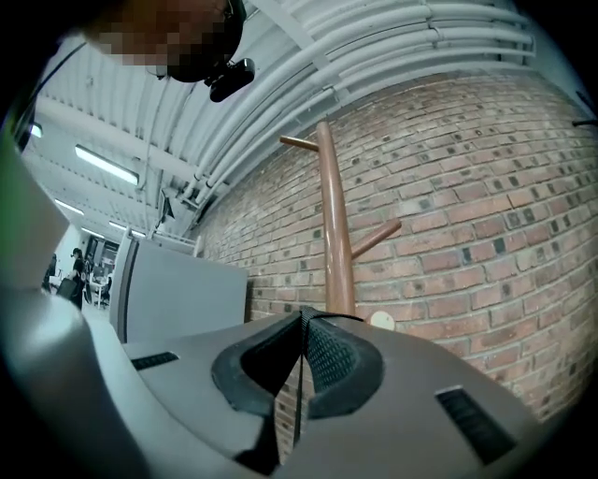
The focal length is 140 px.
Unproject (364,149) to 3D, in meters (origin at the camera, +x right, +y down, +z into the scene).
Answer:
(0.293, -0.414, 0.543)

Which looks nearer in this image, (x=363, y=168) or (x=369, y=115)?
(x=363, y=168)

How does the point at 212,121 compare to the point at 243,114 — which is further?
the point at 212,121

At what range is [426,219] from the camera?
1.082 ft

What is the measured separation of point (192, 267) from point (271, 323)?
0.547 metres

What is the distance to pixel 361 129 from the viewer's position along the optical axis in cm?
59.5

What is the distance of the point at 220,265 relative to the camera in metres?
0.562

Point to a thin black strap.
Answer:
[298,399]

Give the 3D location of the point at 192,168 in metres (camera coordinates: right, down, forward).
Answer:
(-1.525, -1.007, 1.575)

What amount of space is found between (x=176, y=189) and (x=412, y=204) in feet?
10.182

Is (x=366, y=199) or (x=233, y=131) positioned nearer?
(x=366, y=199)

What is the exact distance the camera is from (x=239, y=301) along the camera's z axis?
60.6cm

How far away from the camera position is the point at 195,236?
230.8cm

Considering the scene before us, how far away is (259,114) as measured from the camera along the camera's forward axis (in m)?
1.011

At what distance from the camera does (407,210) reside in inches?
14.66

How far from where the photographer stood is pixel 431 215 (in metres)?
0.323

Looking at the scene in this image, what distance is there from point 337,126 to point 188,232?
3552 millimetres

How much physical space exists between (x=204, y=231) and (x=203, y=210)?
642mm
